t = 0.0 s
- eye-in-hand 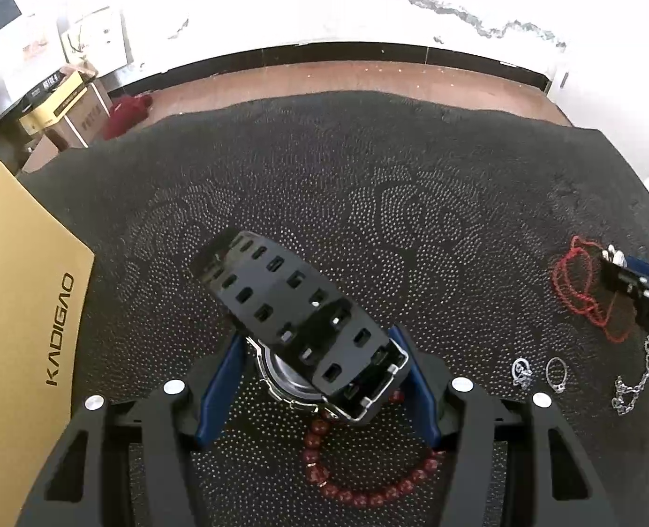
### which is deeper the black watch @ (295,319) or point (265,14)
point (265,14)

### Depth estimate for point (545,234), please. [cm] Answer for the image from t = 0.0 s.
16.5

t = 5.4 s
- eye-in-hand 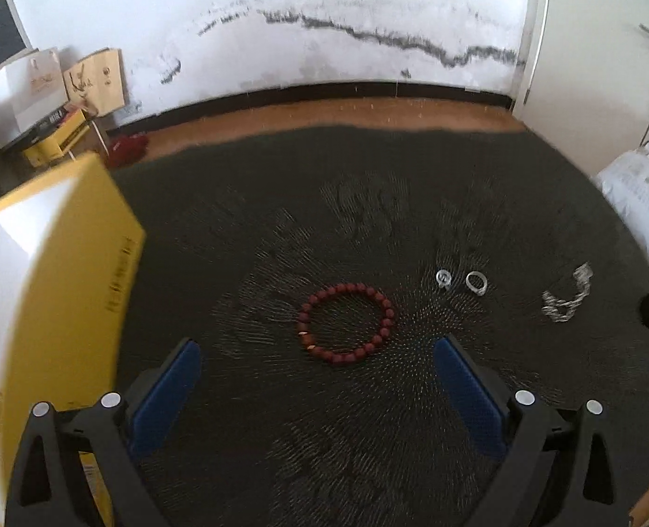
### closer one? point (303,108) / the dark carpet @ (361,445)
dark carpet @ (361,445)

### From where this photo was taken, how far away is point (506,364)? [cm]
17.8

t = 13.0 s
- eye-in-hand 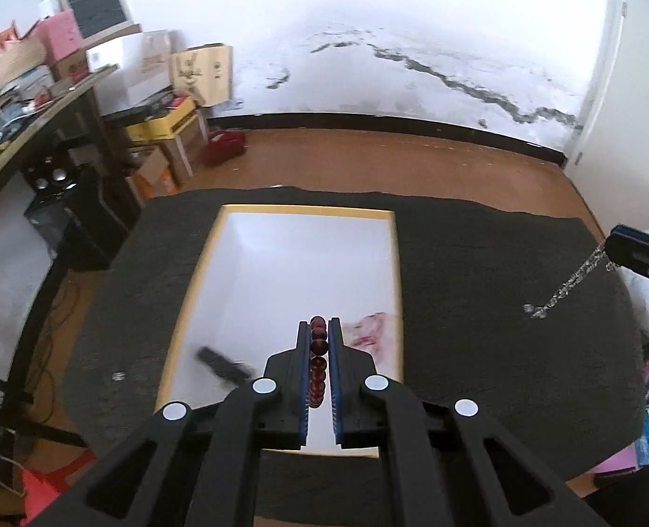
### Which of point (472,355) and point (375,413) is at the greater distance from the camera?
point (472,355)

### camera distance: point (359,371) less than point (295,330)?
Yes.

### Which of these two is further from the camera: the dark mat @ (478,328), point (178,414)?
dark mat @ (478,328)

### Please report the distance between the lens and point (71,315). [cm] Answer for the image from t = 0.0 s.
13.2

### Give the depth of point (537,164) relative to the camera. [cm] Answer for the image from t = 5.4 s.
32.3

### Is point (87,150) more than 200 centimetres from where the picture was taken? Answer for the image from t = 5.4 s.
No.

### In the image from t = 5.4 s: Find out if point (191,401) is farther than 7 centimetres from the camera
Yes.

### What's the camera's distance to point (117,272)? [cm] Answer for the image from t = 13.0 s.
45.4

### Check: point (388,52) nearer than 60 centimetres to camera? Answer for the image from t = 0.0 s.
No.

